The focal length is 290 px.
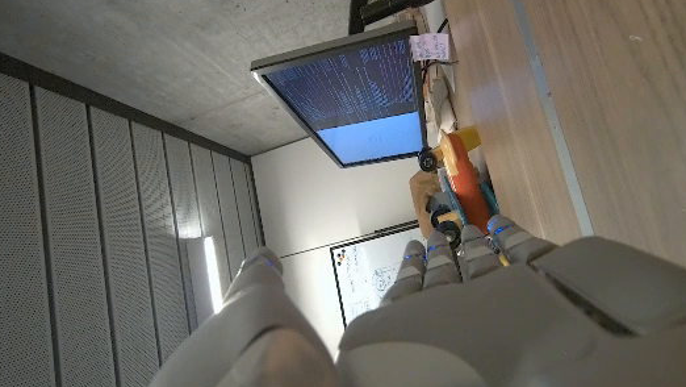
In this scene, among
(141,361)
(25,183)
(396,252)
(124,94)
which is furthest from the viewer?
(396,252)

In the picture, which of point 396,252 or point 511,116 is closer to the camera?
point 511,116

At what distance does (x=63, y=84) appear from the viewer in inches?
57.54

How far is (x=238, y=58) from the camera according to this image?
1565mm

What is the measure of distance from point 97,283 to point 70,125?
65.8 cm

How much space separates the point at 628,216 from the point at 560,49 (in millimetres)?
119

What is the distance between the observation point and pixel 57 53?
1.332 m

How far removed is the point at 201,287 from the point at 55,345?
664 mm

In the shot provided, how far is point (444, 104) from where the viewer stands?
97.5 centimetres

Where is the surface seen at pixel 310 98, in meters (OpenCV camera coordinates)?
(-0.079, -0.226, 0.784)

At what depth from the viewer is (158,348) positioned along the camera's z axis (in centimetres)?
149.9

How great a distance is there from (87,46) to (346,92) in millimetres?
1228

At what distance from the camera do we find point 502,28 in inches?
11.99

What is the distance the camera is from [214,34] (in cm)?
139.4

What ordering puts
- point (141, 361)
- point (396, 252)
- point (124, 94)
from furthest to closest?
point (396, 252)
point (124, 94)
point (141, 361)

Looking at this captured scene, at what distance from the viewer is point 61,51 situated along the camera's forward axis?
1.329m

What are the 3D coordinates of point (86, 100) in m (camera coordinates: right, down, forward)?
(-1.213, -0.399, 1.533)

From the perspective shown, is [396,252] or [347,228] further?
[347,228]

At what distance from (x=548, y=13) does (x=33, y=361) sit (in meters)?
1.647

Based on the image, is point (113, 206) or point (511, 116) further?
point (113, 206)

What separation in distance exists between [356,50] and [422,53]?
145 mm

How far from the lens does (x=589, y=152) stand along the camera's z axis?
196 mm

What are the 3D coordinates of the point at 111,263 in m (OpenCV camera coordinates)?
(-1.050, 0.301, 1.417)
